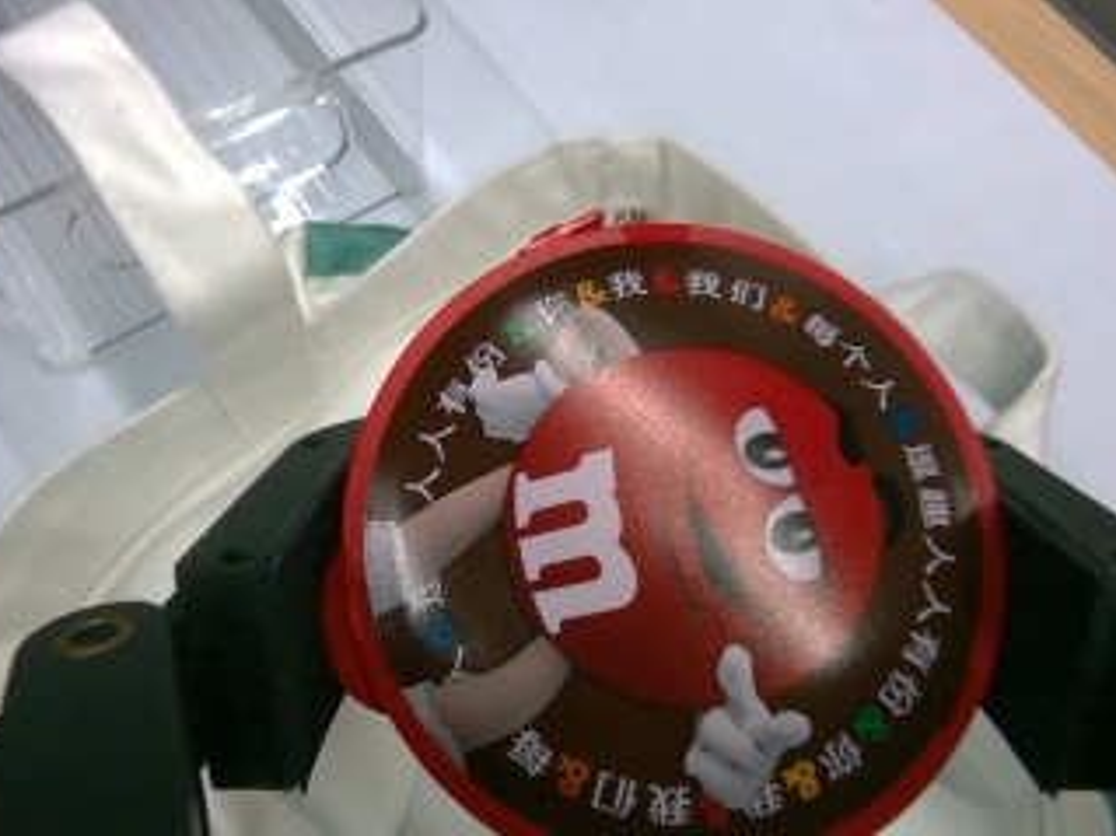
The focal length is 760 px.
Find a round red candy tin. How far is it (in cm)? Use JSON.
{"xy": [676, 571], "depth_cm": 7.7}
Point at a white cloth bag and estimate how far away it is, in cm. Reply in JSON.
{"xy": [250, 407], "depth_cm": 18.1}
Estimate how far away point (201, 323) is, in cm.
15.4
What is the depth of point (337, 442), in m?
0.09
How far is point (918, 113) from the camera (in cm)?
35.1
